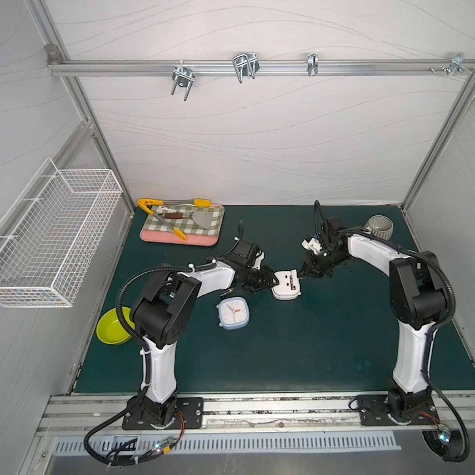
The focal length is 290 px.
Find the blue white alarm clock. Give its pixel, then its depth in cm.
(233, 313), 89.5 cm
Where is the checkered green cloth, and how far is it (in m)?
(216, 228), 1.144 m
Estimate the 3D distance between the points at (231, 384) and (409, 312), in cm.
51.7
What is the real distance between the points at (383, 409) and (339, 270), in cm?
37.1
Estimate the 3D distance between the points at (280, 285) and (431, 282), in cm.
47.4
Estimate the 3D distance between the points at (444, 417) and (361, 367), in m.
0.234
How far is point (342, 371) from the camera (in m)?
0.823
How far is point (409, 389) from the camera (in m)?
0.640
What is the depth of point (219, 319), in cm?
88.4
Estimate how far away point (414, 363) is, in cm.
61.1
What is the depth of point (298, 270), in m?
0.958
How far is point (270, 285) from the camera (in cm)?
86.7
